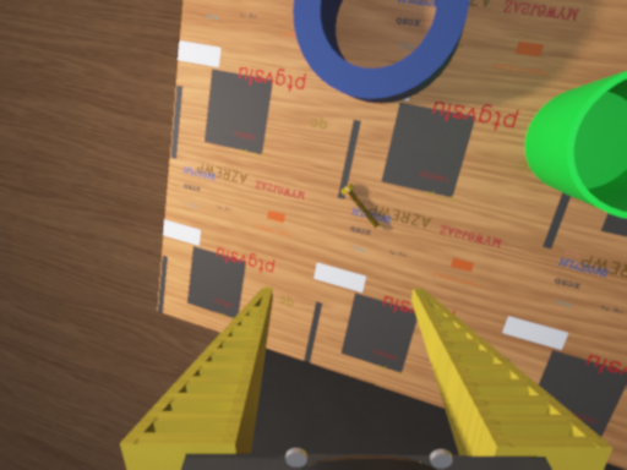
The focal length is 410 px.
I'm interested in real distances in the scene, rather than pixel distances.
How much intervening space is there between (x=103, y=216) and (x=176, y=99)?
1036 mm

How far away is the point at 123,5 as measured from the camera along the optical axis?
1087 mm

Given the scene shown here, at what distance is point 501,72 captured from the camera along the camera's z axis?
29.7 centimetres

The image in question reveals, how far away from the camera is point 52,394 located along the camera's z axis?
4.982 ft

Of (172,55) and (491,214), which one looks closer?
(491,214)

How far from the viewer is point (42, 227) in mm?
1344

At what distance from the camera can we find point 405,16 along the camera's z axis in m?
0.306

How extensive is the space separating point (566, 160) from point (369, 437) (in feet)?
1.708

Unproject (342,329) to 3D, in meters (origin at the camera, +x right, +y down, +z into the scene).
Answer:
(0.027, 0.088, 0.380)

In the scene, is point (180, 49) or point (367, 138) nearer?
point (367, 138)

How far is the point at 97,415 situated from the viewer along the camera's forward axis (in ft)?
4.843

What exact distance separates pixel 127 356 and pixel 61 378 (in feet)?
1.095

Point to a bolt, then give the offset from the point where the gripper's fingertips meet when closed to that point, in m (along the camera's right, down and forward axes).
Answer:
[360, 205], offset (0.026, -0.053, 0.149)

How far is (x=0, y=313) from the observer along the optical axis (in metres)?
1.496

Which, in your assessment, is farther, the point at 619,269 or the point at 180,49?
the point at 180,49

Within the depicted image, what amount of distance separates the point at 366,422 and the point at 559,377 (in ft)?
1.193

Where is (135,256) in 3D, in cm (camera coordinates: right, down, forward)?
(-55.2, 6.6, 126.6)

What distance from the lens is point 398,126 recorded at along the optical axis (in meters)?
0.325
